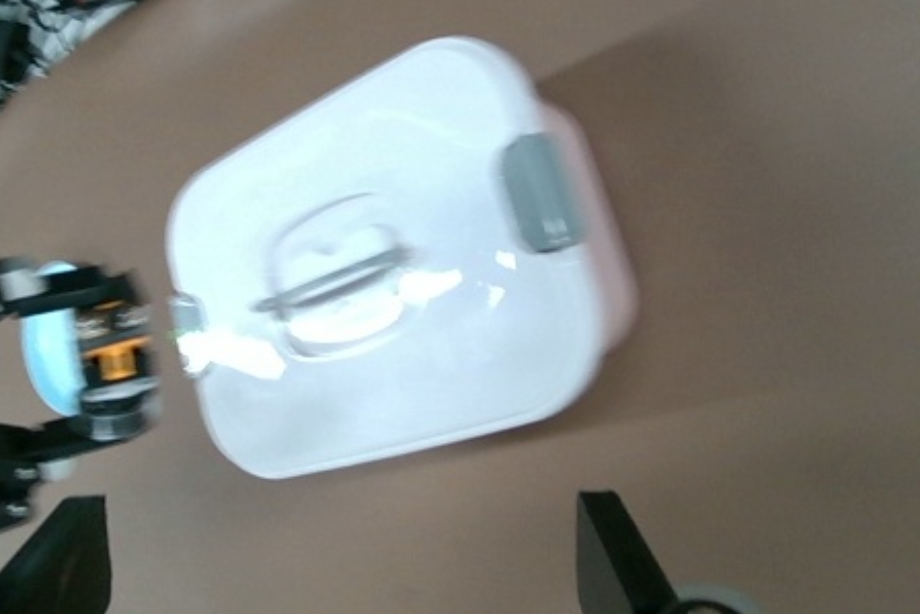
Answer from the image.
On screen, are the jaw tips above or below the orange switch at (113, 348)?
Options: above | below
below
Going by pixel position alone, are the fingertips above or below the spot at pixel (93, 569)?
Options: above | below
above
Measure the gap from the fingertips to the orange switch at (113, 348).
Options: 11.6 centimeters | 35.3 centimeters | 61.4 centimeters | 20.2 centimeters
20.2 centimeters
